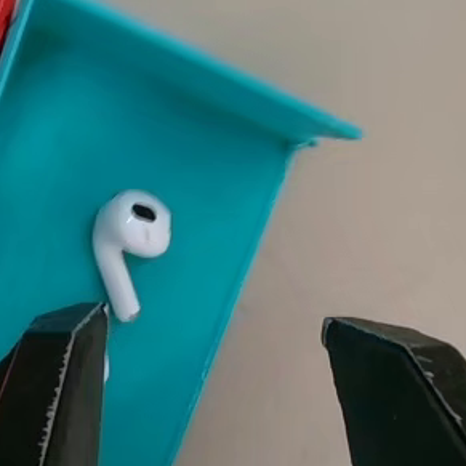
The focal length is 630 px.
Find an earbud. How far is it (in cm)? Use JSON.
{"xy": [130, 239], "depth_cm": 14.3}
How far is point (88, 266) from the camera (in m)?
0.149
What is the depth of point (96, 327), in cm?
10.7
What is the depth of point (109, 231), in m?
0.144
